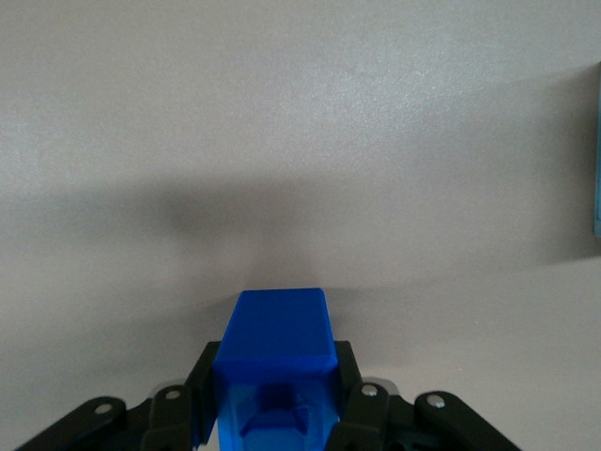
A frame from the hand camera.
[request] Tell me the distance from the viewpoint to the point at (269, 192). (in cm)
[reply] approx. 18.1 cm
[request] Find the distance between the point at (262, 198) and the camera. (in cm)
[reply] approx. 18.1 cm
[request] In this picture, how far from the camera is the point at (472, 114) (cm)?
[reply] approx. 17.7 cm
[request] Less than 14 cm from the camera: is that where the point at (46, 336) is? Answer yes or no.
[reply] no
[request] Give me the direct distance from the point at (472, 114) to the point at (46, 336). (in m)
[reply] approx. 0.249 m
